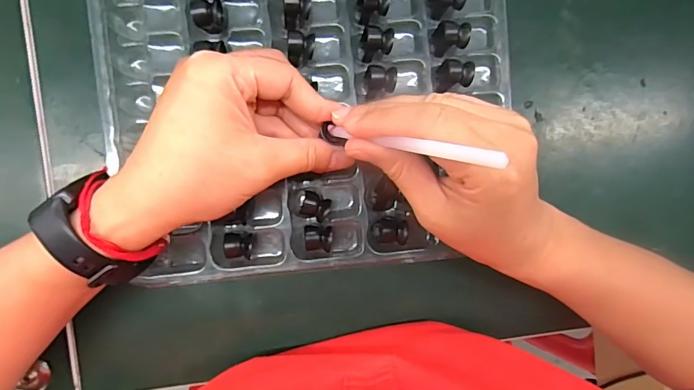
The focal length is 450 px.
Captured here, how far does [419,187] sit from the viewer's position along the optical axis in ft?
0.743

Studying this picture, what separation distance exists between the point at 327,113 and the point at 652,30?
25.6 centimetres

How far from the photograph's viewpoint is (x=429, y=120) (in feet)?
0.643

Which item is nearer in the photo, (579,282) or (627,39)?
(579,282)

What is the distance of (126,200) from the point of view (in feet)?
0.684

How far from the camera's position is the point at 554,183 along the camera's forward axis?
1.052 ft

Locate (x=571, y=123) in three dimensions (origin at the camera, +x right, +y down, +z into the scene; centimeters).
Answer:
(16.1, -5.2, 31.5)

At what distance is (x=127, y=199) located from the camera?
0.208 m

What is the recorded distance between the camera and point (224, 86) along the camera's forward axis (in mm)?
210

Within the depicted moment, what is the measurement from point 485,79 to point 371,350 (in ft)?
0.622

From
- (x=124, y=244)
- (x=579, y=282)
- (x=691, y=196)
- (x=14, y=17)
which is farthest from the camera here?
(x=691, y=196)

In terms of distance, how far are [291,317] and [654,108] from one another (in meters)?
0.304

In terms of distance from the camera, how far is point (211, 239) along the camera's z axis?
0.914 feet

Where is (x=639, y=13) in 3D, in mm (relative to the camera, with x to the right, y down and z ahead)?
(211, -131, 315)

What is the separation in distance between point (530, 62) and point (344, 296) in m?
0.215

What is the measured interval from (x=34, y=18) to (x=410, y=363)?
31.7cm

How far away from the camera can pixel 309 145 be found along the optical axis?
0.241 metres

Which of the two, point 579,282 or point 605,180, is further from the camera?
point 605,180

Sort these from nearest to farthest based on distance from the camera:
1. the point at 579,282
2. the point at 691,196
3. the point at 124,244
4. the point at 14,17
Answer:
the point at 124,244, the point at 579,282, the point at 14,17, the point at 691,196

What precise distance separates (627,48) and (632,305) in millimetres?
184

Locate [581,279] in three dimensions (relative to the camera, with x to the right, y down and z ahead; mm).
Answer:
(136, 49, 253)

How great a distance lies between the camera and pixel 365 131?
21.9cm

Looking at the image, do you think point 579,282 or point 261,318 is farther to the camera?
point 261,318
